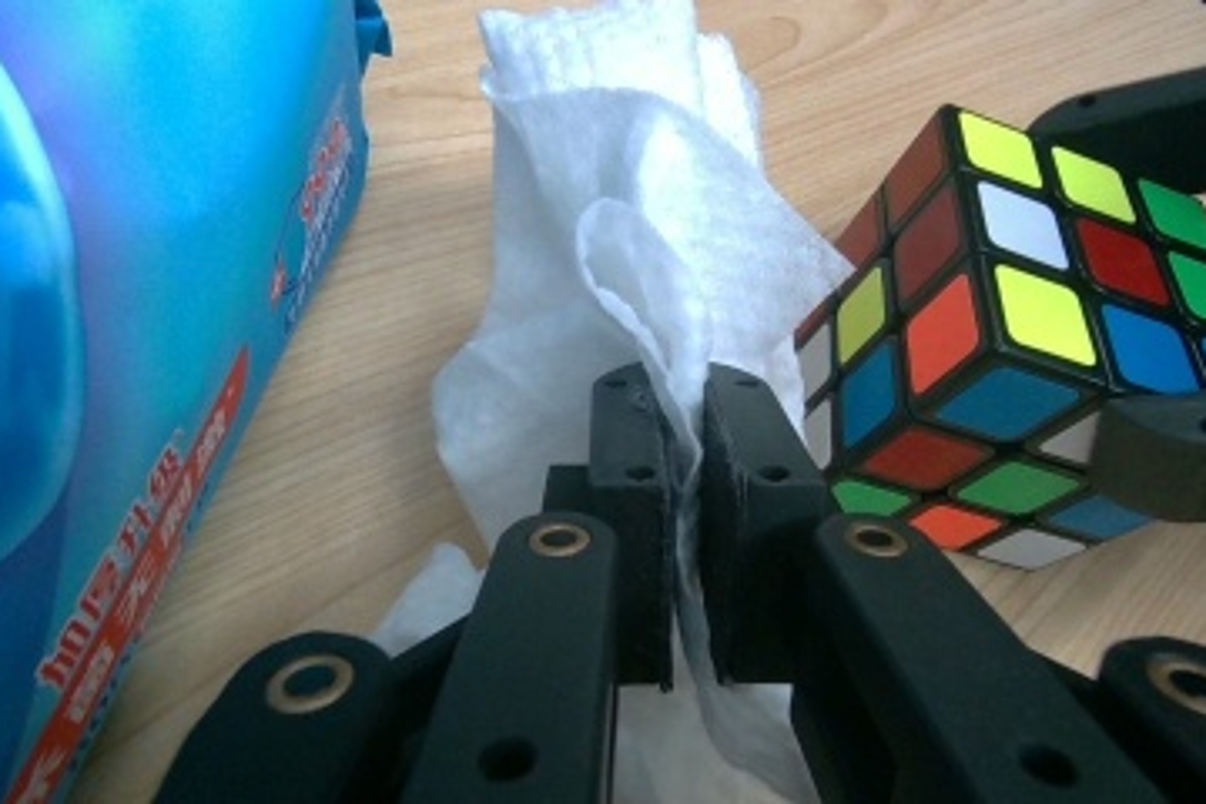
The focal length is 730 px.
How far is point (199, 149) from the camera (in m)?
0.076
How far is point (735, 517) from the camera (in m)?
0.063
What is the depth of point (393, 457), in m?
0.125
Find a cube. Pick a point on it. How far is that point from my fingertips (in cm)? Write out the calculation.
Where the fingertips would meet: pixel (668, 451), depth: about 11.4 cm
Cube: pixel (1043, 296), depth: about 10.6 cm
Forward = object depth - fingertip depth = 10.6 - 11.4 = -0.8 cm
Right of the fingertips: about 5.4 cm
Down from the fingertips: about -2.3 cm
Total distance = sqrt(forward^2 + right^2 + down^2) = sqrt((-0.8)^2 + 5.4^2 + (-2.3)^2) = 5.9 cm
